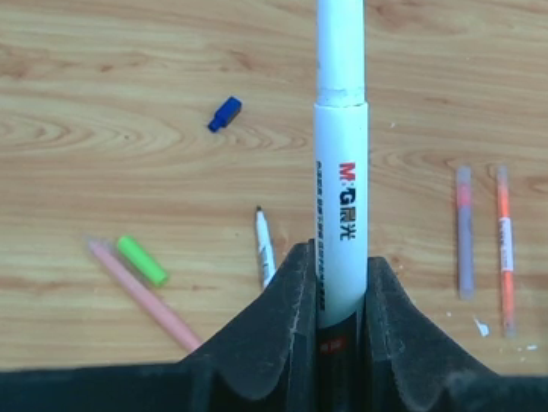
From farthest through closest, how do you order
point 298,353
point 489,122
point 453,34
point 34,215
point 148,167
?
point 453,34 → point 489,122 → point 148,167 → point 34,215 → point 298,353

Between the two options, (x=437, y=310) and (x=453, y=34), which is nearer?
(x=437, y=310)

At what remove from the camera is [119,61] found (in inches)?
20.14

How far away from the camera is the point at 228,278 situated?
0.438 meters

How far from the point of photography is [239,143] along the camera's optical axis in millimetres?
491

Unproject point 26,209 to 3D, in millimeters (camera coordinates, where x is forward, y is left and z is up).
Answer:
(443, 174, -2)

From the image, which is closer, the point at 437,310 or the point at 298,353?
the point at 298,353

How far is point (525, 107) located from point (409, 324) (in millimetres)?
526

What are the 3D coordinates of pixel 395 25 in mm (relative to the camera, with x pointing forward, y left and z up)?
(578, -121, 181)

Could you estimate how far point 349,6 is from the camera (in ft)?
0.320

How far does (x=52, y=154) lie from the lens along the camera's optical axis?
46.5 cm

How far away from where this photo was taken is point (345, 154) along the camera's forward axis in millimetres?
105

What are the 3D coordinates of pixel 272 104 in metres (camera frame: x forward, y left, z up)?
(0.513, 0.000, 0.088)

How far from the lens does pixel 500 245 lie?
1.572ft

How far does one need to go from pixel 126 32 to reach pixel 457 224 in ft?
1.073

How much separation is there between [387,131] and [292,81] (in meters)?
0.096

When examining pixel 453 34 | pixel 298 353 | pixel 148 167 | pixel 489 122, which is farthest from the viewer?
pixel 453 34

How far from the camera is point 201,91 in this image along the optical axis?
20.04 inches

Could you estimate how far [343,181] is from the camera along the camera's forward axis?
0.348 feet

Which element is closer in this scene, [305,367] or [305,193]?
[305,367]

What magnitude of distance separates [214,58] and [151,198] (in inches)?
5.78

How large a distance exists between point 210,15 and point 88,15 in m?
0.104

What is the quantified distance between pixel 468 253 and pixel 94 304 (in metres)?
0.281
